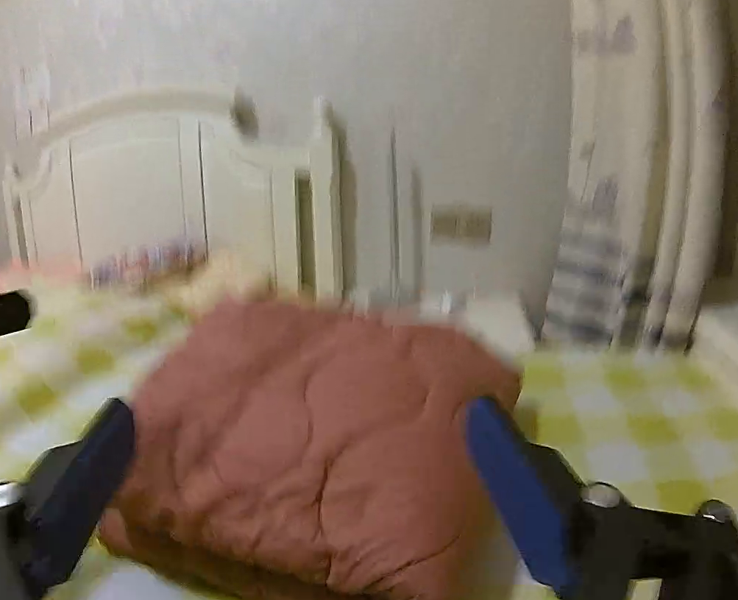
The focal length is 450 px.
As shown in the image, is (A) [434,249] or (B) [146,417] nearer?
(B) [146,417]

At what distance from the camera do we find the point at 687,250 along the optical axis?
53.7 cm

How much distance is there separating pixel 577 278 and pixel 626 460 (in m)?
0.668

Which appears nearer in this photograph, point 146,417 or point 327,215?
point 146,417

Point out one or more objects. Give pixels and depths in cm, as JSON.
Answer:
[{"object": "folded garment", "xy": [316, 459], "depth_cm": 26.0}]

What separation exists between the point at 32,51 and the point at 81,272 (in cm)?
116.6

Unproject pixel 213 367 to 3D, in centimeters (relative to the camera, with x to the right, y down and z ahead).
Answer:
(-11.6, 5.2, 32.7)

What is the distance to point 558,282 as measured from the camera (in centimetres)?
101.7

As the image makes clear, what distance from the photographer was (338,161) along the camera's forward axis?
1.324 m

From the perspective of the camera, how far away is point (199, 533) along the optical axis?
23.2 cm

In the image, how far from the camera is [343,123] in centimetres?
129.7

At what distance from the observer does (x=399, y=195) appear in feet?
4.339

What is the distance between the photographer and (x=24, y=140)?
1592 millimetres

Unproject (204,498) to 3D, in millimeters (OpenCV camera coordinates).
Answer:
(-93, 118, 238)

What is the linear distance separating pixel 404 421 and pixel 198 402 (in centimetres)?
13.9

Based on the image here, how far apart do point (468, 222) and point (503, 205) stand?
116mm

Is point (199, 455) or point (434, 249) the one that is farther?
point (434, 249)

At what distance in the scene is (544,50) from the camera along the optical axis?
3.599 ft
